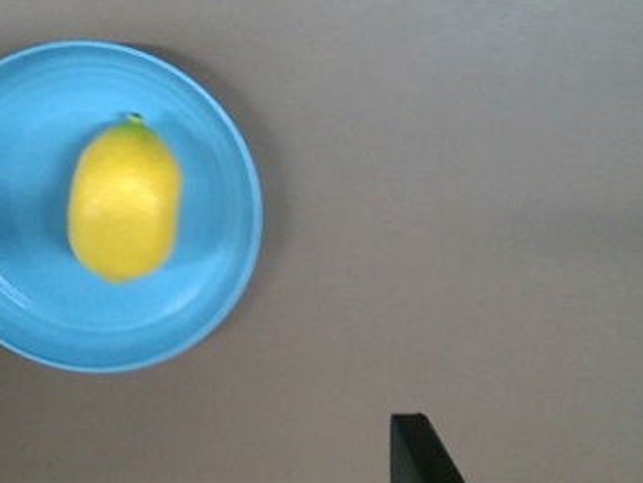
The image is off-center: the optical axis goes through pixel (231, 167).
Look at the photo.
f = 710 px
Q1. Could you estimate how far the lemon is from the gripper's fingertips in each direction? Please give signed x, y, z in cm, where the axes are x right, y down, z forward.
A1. -4.3, -5.2, 20.0

